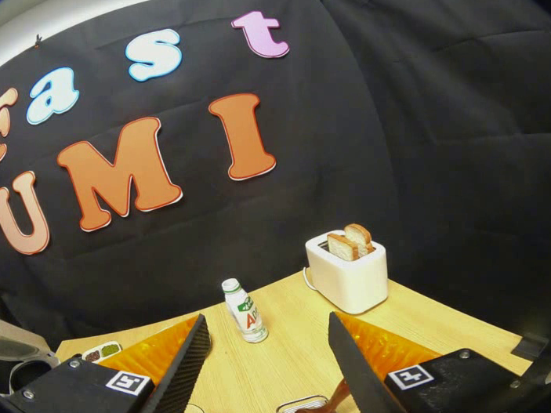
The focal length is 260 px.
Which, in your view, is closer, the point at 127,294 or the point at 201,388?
the point at 201,388

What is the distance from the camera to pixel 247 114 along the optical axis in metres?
0.761

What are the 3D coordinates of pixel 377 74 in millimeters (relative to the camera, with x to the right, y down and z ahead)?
(437, -630, 858)

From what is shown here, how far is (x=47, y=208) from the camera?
0.582 metres

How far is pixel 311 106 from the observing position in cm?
82.7

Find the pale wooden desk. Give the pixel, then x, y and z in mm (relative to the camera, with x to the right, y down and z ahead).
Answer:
(292, 359), at (40, 358, 430)

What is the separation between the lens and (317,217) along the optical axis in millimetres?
900

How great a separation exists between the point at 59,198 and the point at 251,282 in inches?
29.60

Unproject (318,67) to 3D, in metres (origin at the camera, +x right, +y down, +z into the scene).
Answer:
(0.172, -0.599, 0.815)

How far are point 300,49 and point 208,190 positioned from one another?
0.696 meters

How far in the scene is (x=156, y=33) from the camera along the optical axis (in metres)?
0.600

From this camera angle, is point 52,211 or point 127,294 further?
point 127,294

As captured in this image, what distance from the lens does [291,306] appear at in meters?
0.624

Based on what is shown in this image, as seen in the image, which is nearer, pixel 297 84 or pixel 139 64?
pixel 139 64

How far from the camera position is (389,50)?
71.9 cm

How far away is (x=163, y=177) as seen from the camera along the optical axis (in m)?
0.706

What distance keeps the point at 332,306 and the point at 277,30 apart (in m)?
1.071

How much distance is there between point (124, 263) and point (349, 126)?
977 mm
